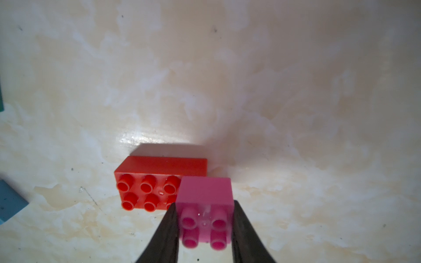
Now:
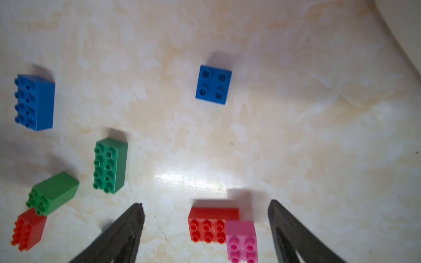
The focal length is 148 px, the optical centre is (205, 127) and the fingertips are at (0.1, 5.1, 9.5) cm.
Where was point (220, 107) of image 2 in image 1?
out of view
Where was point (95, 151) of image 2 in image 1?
out of view
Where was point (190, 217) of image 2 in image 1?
[119, 170]
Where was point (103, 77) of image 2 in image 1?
out of view
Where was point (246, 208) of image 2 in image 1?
[224, 158]
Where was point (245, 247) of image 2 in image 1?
[210, 222]
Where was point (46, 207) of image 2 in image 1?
out of view
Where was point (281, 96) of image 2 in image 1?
out of view
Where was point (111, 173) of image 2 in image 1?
out of view
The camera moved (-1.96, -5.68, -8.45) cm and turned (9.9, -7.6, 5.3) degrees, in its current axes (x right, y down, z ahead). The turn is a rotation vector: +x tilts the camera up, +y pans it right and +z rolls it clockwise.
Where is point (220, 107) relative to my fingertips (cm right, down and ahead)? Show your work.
Same point in image 1: out of view, so can't triangulate
Depth by eye ≈ 17.1 cm
Right of the camera ≈ 1.7 cm
Down from the camera ≈ -2.1 cm
From the fingertips = (right, down, depth) - fingertips = (1.7, -2.1, 17.1) - (0.1, 5.1, 9.5) = (1.6, -7.2, 7.6) cm
Between the fingers? no
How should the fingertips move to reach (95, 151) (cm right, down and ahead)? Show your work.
Same point in image 1: out of view, so can't triangulate
Depth by eye ≈ 18.6 cm
Right of the camera ≈ -13.9 cm
Down from the camera ≈ 2.8 cm
From the fingertips = (right, down, depth) - fingertips = (-13.9, 2.8, 18.6) - (0.1, 5.1, 9.5) = (-14.0, -2.3, 9.1) cm
Between the fingers? no
